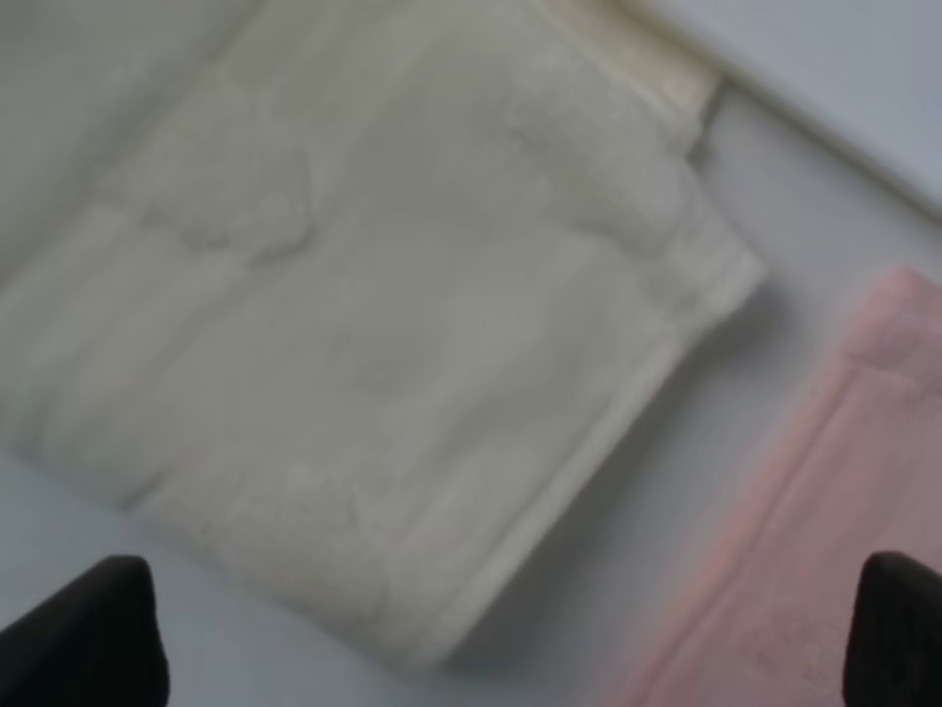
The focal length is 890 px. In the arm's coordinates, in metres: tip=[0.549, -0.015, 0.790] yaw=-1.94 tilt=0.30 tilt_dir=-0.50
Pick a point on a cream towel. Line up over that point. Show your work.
Cream towel: at (353, 339)
Spot straight below the gripper: (465, 478)
Offset right in the picture ~ -0.021 m
Offset up in the picture ~ 0.027 m
Picture right, in the arm's axes = (cos(yaw), sin(yaw)) = (cos(-1.94), sin(-1.94)) = (-0.361, -0.933)
Picture up, in the arm's axes = (-sin(yaw), cos(yaw)) = (0.933, -0.361)
Move = offset right * picture right + offset up * picture up = -0.021 * (-0.361, -0.933) + 0.027 * (0.933, -0.361) = (0.033, 0.010) m
Target = tip + move = (0.549, -0.015) + (0.033, 0.010) = (0.582, -0.005) m
Distance to move = sqrt(0.033**2 + 0.010**2) = 0.034 m
Lined up before the move (within 0.02 m)? 0.034 >= 0.02, so no
